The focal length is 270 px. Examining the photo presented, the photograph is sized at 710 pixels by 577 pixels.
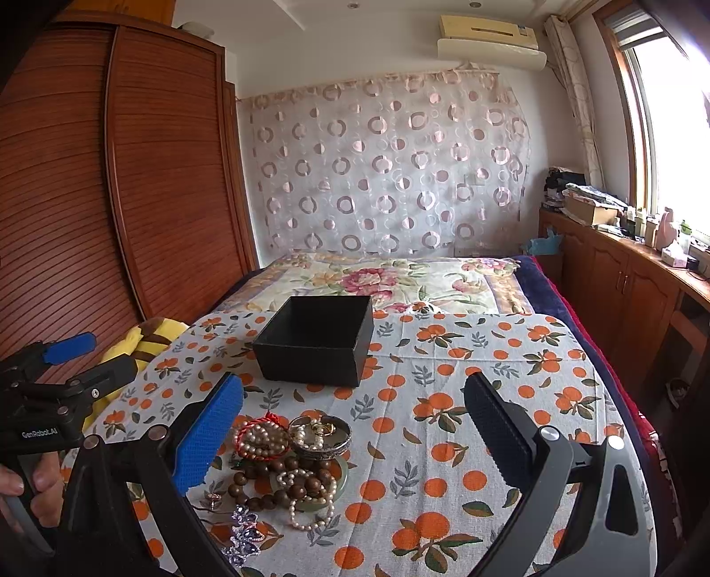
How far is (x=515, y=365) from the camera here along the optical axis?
0.294m

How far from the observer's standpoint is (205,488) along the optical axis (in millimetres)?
185

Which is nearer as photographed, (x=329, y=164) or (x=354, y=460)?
(x=354, y=460)

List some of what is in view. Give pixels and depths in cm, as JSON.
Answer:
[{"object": "small round metal dish", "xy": [321, 435], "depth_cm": 23.5}]

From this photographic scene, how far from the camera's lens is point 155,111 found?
672 millimetres

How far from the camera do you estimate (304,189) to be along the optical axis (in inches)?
83.33

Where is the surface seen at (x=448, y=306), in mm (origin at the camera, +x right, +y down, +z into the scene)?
(351, 27, 971)

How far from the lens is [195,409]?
0.259ft

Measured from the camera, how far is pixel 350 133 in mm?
1842

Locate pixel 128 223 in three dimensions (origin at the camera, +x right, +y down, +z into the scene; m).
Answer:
(-0.782, -0.263, 0.683)

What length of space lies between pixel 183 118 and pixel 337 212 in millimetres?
1465

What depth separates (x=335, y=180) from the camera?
2.038 m

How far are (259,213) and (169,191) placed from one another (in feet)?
4.750

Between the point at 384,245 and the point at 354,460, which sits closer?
the point at 354,460

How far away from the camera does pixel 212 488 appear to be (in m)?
0.187

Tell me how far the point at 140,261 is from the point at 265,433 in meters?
0.894

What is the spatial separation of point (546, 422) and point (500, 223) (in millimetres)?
2058

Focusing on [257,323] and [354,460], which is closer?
[354,460]
